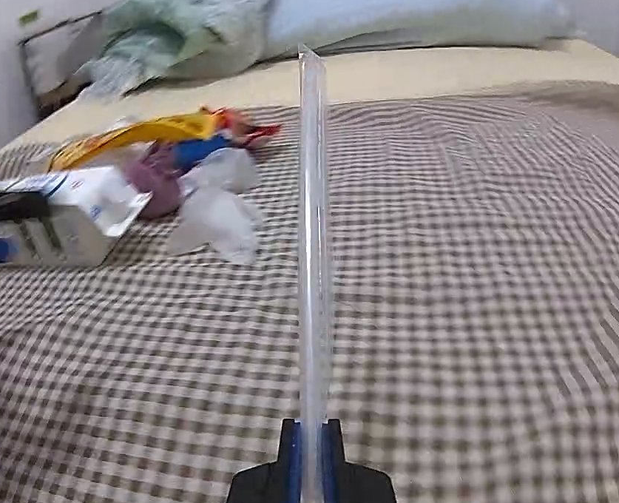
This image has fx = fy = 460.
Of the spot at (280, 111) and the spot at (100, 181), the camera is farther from the spot at (280, 111).
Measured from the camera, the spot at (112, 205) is 33.8 centimetres away.
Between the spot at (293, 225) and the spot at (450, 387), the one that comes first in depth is the spot at (450, 387).
